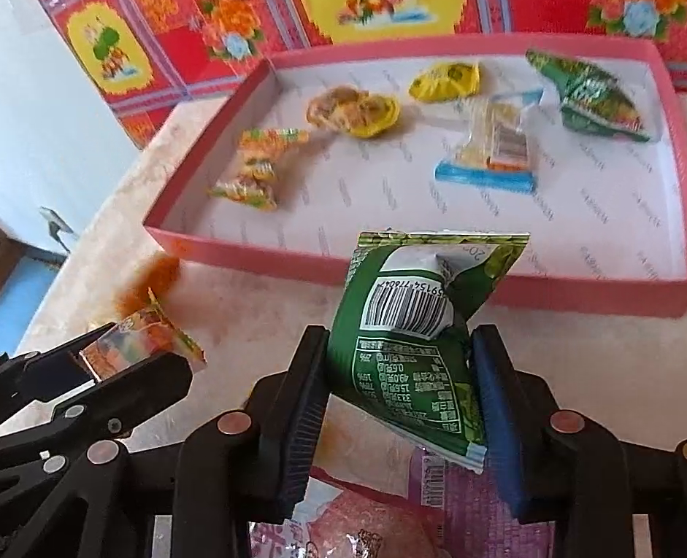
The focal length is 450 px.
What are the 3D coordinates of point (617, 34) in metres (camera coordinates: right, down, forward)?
(0.161, -0.144, 0.201)

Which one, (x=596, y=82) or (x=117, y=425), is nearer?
(x=117, y=425)

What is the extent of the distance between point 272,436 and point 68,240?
3.742 feet

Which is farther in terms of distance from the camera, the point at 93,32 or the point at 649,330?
the point at 93,32

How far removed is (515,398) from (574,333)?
0.097 metres

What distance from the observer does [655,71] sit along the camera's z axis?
0.189m

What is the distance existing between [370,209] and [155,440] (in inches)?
6.50

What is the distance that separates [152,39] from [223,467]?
15.25 inches

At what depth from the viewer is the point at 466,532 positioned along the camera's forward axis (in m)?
0.124

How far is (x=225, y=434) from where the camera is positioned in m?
0.080

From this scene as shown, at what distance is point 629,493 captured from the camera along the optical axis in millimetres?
55

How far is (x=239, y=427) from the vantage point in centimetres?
8.2

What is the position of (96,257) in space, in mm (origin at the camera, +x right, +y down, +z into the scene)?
(-184, -11, 297)

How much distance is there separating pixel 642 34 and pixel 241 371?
0.959ft

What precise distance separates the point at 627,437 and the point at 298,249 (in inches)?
7.05

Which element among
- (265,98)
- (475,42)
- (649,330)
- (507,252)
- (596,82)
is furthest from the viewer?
(265,98)

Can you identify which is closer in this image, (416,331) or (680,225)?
(416,331)

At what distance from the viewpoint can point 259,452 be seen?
0.079 meters

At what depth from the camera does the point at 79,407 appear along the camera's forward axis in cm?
11.7

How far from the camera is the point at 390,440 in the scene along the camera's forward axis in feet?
0.548

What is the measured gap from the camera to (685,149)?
0.489ft

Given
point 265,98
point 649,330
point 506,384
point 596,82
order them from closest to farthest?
point 506,384
point 649,330
point 596,82
point 265,98

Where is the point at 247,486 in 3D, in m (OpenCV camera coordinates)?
(-0.018, 0.037, 0.072)
